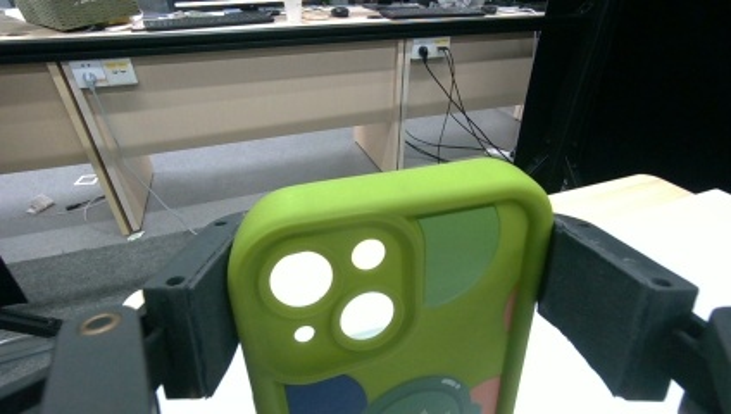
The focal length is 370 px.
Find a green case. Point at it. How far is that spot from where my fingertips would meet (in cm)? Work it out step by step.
Where the fingertips would meet: at (398, 228), depth ≈ 11.2 cm
Green case: at (387, 263), depth ≈ 8.2 cm
Ahead = object depth - fingertip depth = 8.2 - 11.2 = -3.0 cm
Right of the fingertips ≈ -0.5 cm
Down from the fingertips ≈ 0.6 cm
Distance = √(ahead² + right² + down²) = √((-3.0)² + (-0.5)² + 0.6²) = 3.1 cm
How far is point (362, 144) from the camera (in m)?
2.167
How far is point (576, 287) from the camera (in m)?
0.082
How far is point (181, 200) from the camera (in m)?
1.776
